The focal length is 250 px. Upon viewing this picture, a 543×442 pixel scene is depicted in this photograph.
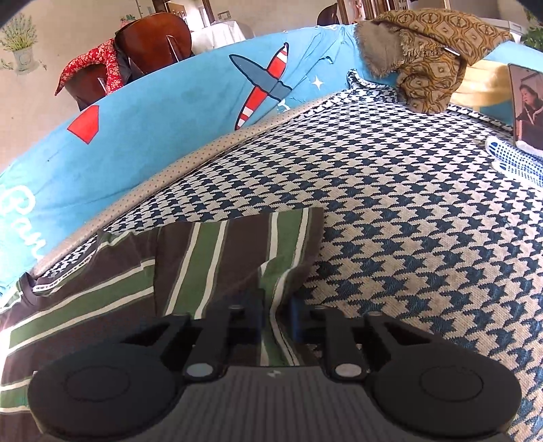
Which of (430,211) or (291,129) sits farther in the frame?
(291,129)

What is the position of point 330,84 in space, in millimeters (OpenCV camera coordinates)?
(119, -315, 453)

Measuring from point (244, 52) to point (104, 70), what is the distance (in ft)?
3.072

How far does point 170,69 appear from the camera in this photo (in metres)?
0.322

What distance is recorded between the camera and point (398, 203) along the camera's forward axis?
0.203 meters

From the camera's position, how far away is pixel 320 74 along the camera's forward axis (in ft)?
1.430

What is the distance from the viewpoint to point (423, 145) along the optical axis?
0.259 meters

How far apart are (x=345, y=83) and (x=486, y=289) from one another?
0.507 meters

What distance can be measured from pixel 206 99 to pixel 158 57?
747 millimetres

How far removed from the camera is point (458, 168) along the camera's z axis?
0.704 ft

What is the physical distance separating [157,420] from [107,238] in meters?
0.277

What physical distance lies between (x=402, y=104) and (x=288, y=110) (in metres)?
0.219

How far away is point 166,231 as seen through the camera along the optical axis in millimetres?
244

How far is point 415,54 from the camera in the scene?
0.282 metres

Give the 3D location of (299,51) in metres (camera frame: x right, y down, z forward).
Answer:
(0.052, -0.361, 0.400)

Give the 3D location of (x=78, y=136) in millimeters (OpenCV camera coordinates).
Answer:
(-296, -150, 277)

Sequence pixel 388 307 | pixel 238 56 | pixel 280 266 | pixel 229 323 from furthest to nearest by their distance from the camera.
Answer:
1. pixel 238 56
2. pixel 280 266
3. pixel 388 307
4. pixel 229 323

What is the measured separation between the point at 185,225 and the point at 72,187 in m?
0.229

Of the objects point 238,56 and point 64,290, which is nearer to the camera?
point 64,290

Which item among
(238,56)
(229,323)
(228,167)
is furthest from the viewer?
(238,56)

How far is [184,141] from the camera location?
1.181 ft

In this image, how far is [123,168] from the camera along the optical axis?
0.325 m

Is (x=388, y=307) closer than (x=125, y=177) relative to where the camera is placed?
Yes
